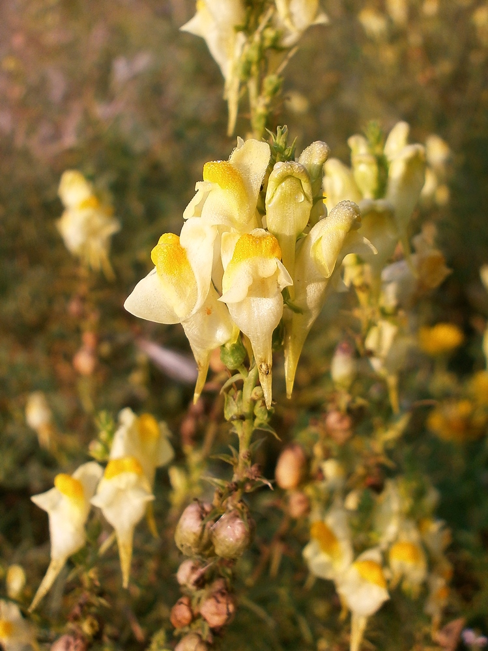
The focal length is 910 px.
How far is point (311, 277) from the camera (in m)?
0.135
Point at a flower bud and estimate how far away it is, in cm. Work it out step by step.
Position in the image: (288, 207)
Edges: (290, 161), (290, 295)
Size in the image = 295 - 161 = 134 px
True size ≈ 2.0 cm
Depth = focal length · true size / size in the image = 910 · 2.0 / 134 = 13.6 cm
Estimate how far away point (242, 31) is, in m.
0.186
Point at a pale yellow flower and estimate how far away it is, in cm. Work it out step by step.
Position in the image: (255, 292)
Edges: (247, 234), (268, 407)
Size in the image = √((268 - 247)² + (407 - 234)²) = 174 px
True size ≈ 2.5 cm
Depth = focal length · true size / size in the image = 910 · 2.5 / 174 = 13.1 cm
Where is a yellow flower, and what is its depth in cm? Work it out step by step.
Position in the image: (318, 275)
Edges: (287, 394), (348, 201)
Size in the image = √((348 - 287)² + (394 - 201)²) = 202 px
True size ≈ 3.0 cm
Depth = focal length · true size / size in the image = 910 · 3.0 / 202 = 13.5 cm
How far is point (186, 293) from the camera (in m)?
0.132
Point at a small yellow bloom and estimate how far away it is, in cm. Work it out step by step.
Position in the image: (66, 517)
Edges: (32, 610), (83, 464)
Size in the image = √((83 - 32)² + (610 - 464)²) = 155 px
True size ≈ 2.8 cm
Depth = focal length · true size / size in the image = 910 · 2.8 / 155 = 16.4 cm
